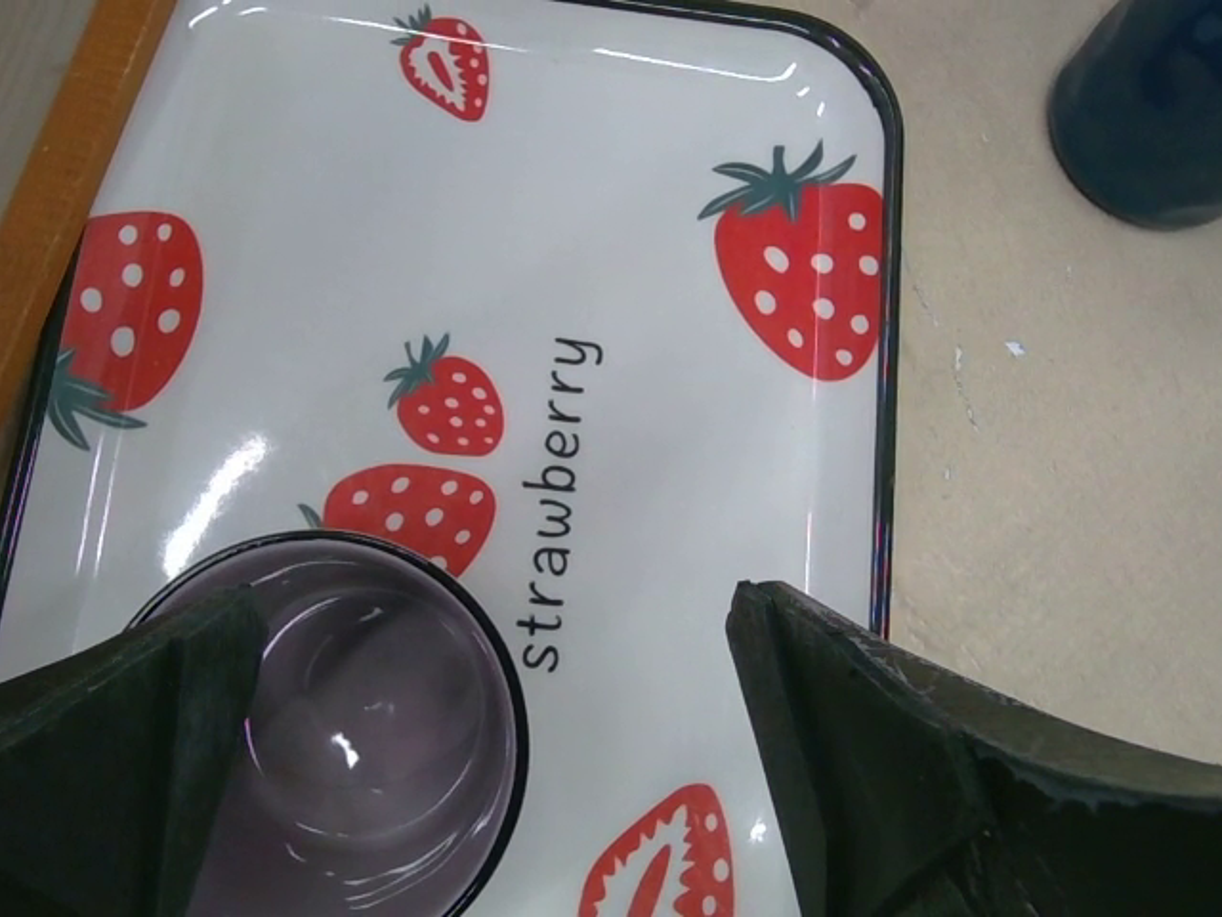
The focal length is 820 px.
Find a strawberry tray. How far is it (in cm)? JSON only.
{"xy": [478, 314], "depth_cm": 27.2}
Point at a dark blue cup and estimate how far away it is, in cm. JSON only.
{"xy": [1196, 90], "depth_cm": 24.4}
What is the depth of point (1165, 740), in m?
0.265
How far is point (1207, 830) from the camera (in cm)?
4.8
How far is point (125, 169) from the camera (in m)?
0.263
